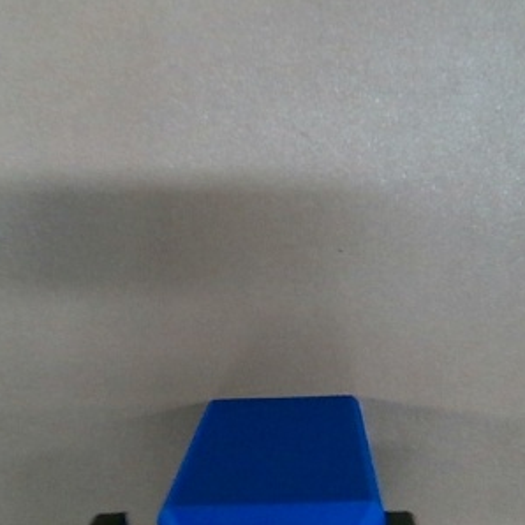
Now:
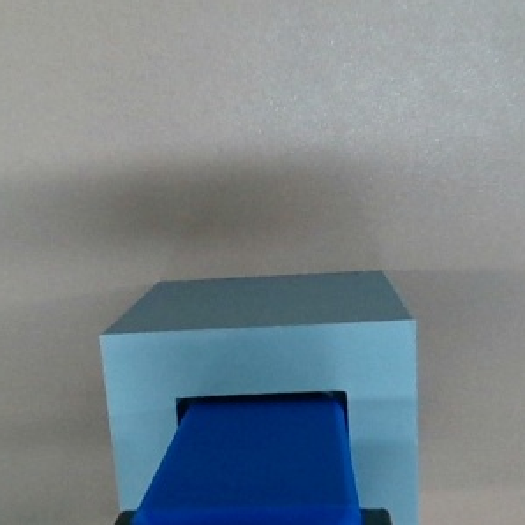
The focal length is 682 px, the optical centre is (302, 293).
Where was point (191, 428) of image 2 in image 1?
moved
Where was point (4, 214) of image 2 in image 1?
out of view
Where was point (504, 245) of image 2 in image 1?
out of view
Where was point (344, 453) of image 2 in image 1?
moved
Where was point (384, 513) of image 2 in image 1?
on the gripper
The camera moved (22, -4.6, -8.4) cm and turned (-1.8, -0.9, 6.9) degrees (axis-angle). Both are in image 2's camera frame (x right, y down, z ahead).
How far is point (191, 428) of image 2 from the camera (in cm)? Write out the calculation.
Match in image 1: it moved, so can't triangulate
Depth ≈ 18.2 cm
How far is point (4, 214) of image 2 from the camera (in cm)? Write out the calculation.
Match in image 1: out of view, so can't triangulate
Depth ≈ 26.3 cm
